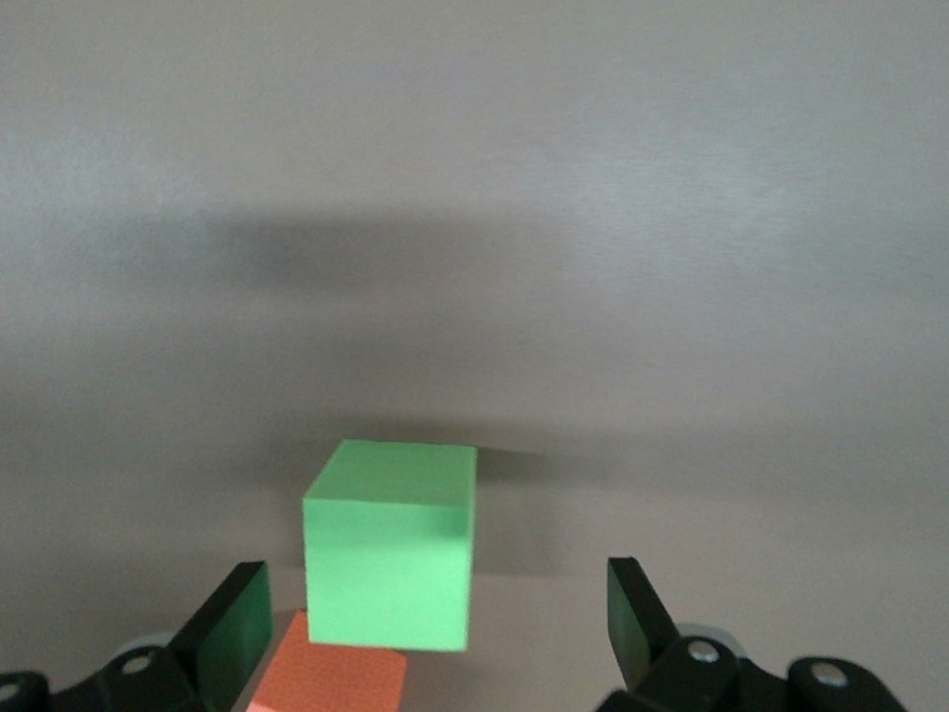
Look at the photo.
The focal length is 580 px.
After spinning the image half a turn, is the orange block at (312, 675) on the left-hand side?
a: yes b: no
b
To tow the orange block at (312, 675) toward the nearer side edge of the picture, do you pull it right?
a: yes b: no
b
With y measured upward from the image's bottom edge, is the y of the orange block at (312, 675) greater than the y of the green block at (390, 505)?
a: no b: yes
a
